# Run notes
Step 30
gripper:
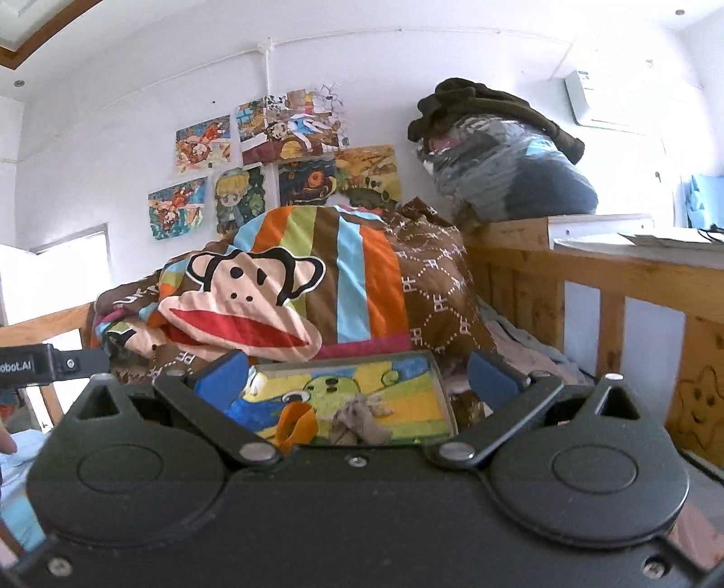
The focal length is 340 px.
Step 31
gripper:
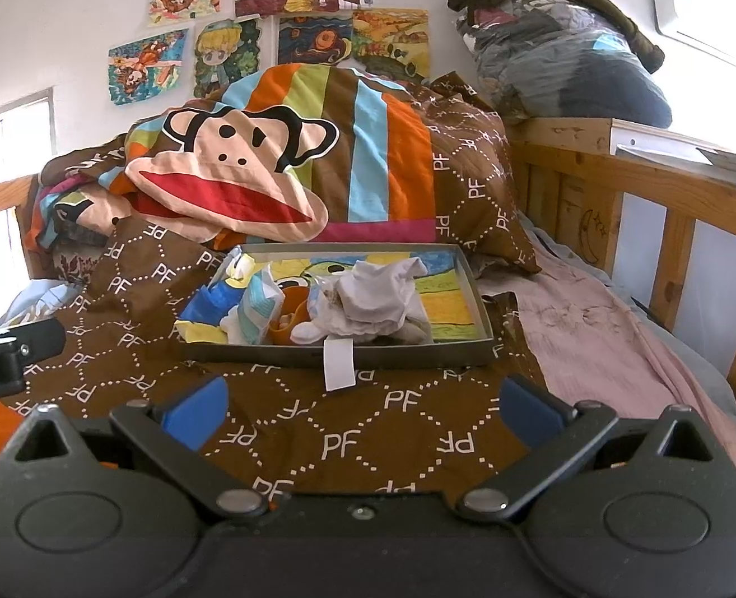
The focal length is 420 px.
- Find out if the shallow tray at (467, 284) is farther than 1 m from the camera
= No
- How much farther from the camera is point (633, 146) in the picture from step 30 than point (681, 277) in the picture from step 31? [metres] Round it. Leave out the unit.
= 0.8
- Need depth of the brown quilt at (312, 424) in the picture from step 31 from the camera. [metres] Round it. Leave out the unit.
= 0.4
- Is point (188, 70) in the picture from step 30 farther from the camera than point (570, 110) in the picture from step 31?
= Yes
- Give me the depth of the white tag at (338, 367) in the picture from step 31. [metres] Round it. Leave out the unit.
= 0.4
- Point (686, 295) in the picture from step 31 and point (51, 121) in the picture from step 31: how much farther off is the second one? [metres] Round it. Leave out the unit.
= 0.9
